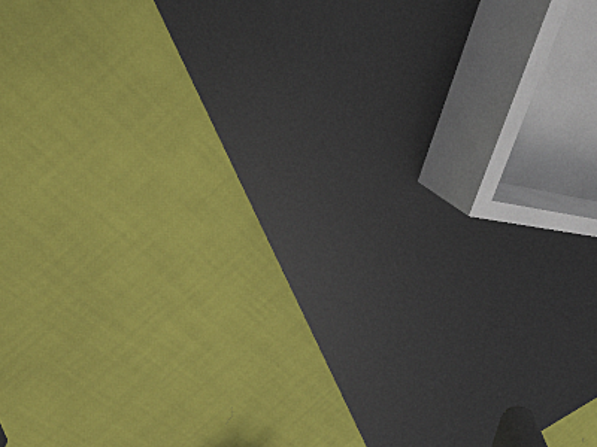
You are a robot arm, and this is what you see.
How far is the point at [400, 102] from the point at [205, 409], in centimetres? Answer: 14.5 centimetres
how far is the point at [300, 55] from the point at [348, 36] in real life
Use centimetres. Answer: 1.8 centimetres
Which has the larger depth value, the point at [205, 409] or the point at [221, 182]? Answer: The point at [205, 409]
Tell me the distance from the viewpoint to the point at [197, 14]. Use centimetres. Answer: 15.0 centimetres
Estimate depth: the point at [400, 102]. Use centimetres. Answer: 18.2 centimetres
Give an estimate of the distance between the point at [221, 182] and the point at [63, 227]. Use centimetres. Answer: 5.3 centimetres
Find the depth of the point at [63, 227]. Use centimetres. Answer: 16.7 centimetres
